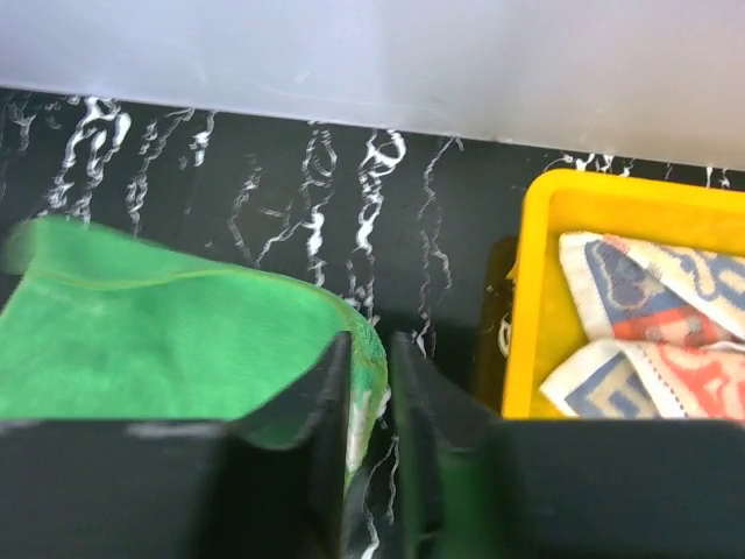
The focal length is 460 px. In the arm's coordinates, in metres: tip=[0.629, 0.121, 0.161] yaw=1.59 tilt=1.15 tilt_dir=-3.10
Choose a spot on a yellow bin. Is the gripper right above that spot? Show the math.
Yellow bin: at (565, 200)
Where the gripper would land: (386, 378)
Error right in the image ~ 0.102 m
Error up in the image ~ 0.090 m
Image right, in the arm's axes = (cos(yaw), sin(yaw)) = (cos(1.59), sin(1.59)) = (-0.019, 1.000)
Image up, in the arm's axes = (-sin(yaw), cos(yaw)) = (-1.000, -0.019)
Move = error right * image right + error up * image up = 0.102 * (-0.019, 1.000) + 0.090 * (-1.000, -0.019) = (-0.092, 0.100) m
New position = tip + move = (0.629, 0.121) + (-0.092, 0.100) = (0.537, 0.221) m
Length of the move = sqrt((-0.092)**2 + 0.100**2) = 0.136 m
Lined up (within 0.02 m)? 0.136 >= 0.02, so no
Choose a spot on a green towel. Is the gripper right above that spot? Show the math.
Green towel: at (122, 326)
Where the gripper would land: (386, 378)
Error right in the image ~ -0.174 m
Error up in the image ~ 0.035 m
Image right, in the arm's axes = (cos(yaw), sin(yaw)) = (cos(1.59), sin(1.59)) = (-0.019, 1.000)
Image up, in the arm's axes = (-sin(yaw), cos(yaw)) = (-1.000, -0.019)
Move = error right * image right + error up * image up = -0.174 * (-0.019, 1.000) + 0.035 * (-1.000, -0.019) = (-0.032, -0.175) m
New position = tip + move = (0.629, 0.121) + (-0.032, -0.175) = (0.597, -0.054) m
Length of the move = sqrt((-0.032)**2 + (-0.175)**2) = 0.178 m
Lined up (within 0.02 m)? 0.178 >= 0.02, so no
